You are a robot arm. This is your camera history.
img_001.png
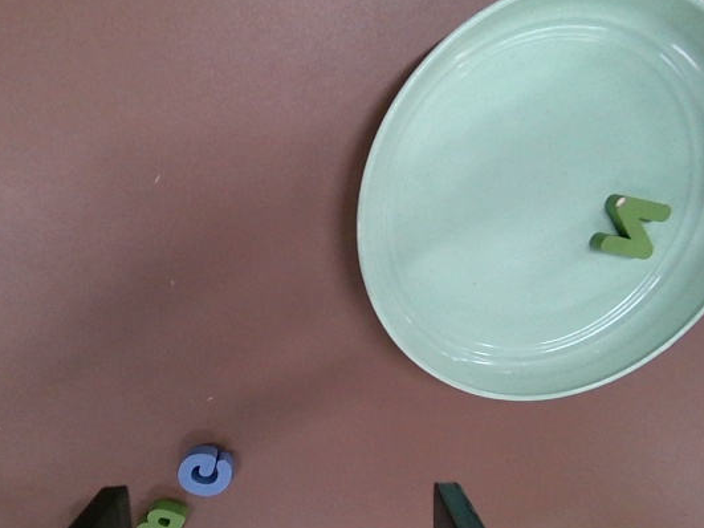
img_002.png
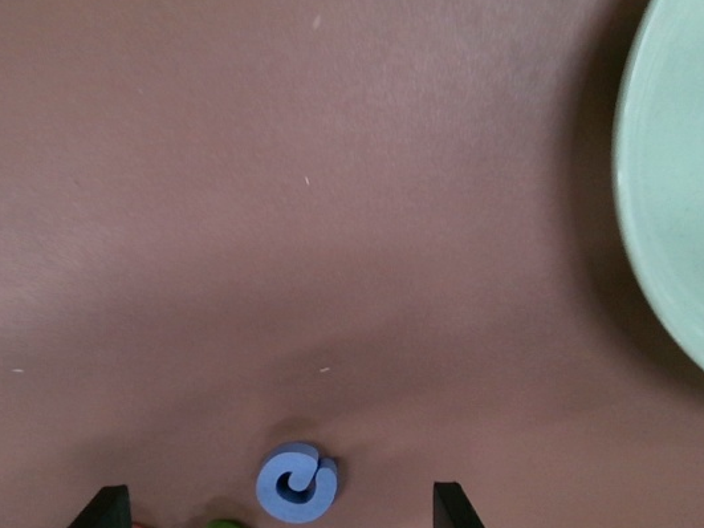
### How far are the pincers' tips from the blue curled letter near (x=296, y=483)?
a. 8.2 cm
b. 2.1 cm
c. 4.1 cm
c. 4.1 cm

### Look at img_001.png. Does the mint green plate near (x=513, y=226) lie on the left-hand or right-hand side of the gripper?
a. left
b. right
b. right

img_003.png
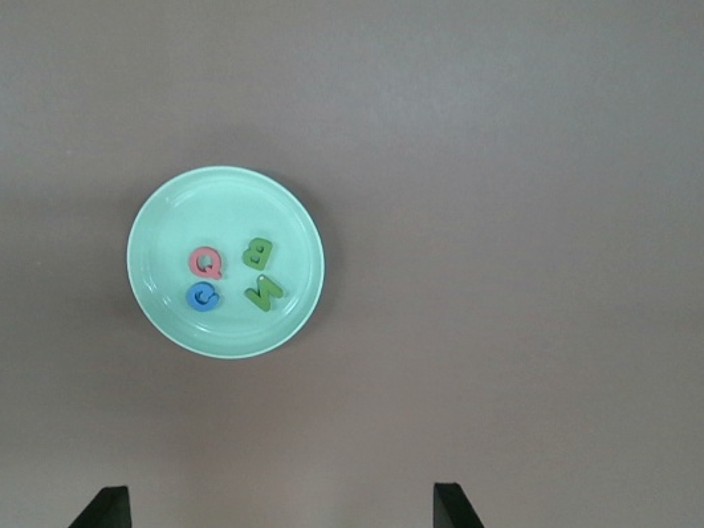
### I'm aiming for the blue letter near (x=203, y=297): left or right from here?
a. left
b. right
a. left

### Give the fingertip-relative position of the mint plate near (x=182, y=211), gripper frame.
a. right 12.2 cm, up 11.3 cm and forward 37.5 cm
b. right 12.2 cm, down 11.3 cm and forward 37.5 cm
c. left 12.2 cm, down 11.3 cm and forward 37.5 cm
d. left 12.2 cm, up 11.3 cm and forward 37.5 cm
d. left 12.2 cm, up 11.3 cm and forward 37.5 cm

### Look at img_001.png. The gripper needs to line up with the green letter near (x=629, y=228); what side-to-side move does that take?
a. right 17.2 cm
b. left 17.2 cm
a. right 17.2 cm

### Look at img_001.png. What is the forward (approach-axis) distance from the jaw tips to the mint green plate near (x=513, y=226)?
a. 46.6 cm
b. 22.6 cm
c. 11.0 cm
c. 11.0 cm

